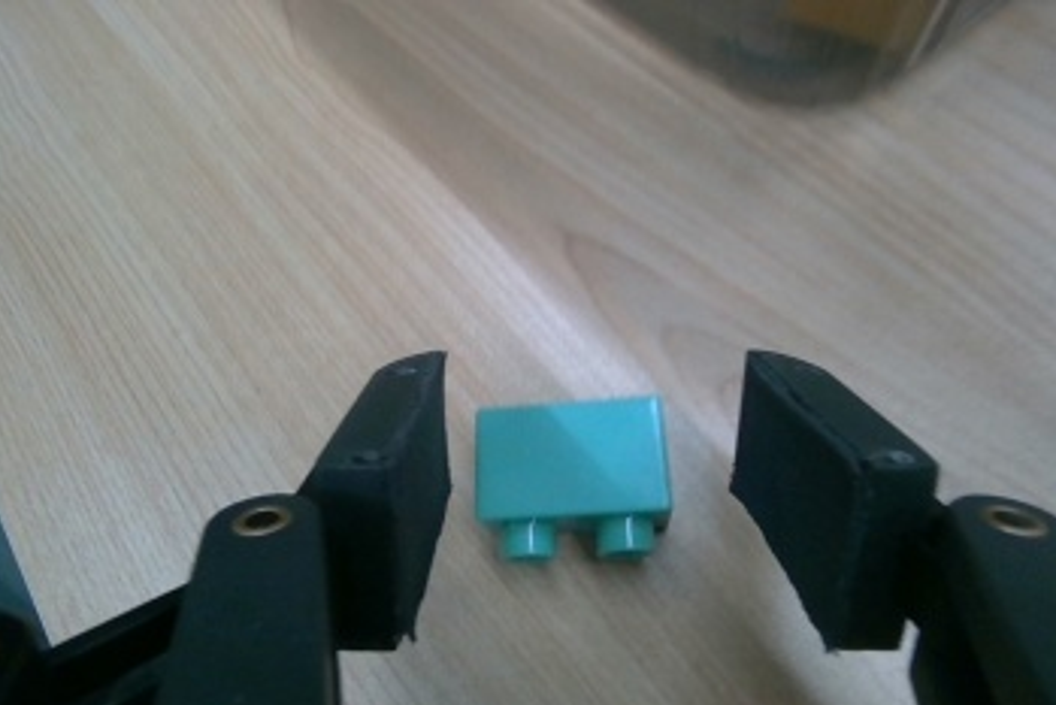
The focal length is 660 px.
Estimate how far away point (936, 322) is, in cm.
12.5
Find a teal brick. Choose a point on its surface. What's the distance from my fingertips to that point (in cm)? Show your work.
Where the fingertips would meet: at (591, 401), depth ≈ 11.2 cm
Teal brick: at (576, 461), depth ≈ 10.8 cm
Forward = object depth - fingertip depth = 10.8 - 11.2 = -0.4 cm
Right of the fingertips ≈ -0.3 cm
Down from the fingertips ≈ 1.0 cm
Straight-line distance = √(forward² + right² + down²) = √((-0.4)² + (-0.3)² + 1.0²) = 1.1 cm
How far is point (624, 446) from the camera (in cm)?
10.8
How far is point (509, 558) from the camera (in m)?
0.116
